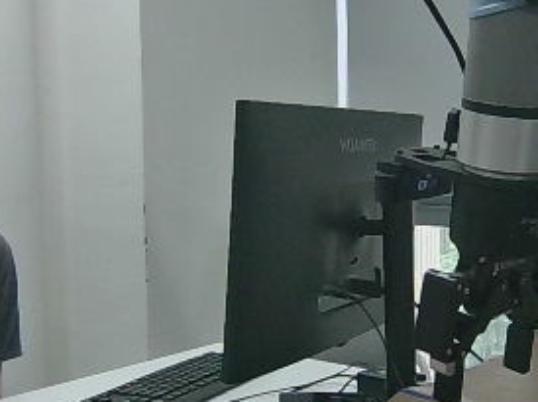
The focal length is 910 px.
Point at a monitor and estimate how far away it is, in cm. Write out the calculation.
Pixel: (307, 242)
Endpoints: (314, 355), (329, 108)
Size in pixels = √((329 − 314)² + (355 − 108)²) = 247 px
Physical size ≈ 31.4 cm
Depth = focal length × physical size / size in pixels = 910 × 31.4 / 247 = 115.7 cm
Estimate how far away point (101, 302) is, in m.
2.353
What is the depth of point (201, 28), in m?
2.339
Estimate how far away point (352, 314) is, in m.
1.246
